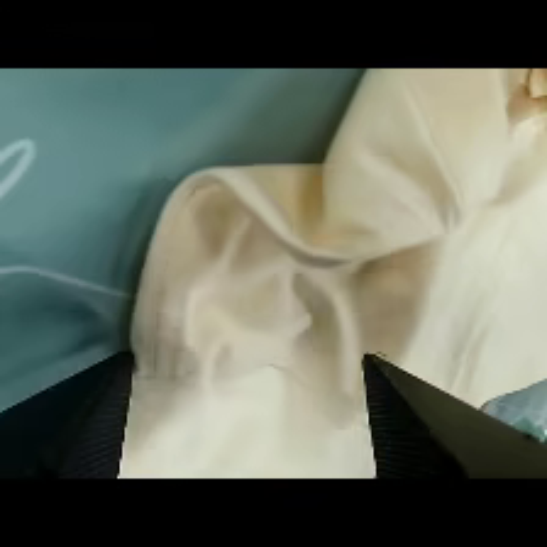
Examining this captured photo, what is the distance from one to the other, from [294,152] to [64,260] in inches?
3.28

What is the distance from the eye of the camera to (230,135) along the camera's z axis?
17.1cm

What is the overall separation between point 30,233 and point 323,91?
0.104 m

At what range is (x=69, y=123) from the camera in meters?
0.137

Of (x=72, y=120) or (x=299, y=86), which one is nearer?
(x=72, y=120)

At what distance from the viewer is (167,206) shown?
0.534ft

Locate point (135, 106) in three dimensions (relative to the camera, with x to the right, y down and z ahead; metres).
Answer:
(-0.030, -0.044, 0.147)

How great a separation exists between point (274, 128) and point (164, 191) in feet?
0.141

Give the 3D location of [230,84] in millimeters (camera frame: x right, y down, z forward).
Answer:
(-7, -56, 164)

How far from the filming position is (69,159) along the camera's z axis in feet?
0.461

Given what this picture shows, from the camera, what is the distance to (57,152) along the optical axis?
0.452 ft

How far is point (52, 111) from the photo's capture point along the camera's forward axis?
133 mm

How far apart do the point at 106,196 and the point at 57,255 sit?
19 mm

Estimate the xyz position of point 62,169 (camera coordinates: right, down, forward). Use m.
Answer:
(-0.046, -0.027, 0.140)

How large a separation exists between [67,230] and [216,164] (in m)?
0.048

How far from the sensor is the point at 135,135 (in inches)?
5.91

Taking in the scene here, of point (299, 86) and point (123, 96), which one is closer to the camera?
point (123, 96)

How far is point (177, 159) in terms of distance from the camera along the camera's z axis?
16.2 centimetres

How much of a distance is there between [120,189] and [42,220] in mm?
22

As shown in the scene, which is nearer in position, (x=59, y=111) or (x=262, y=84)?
(x=59, y=111)

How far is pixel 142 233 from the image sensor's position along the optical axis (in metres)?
0.163
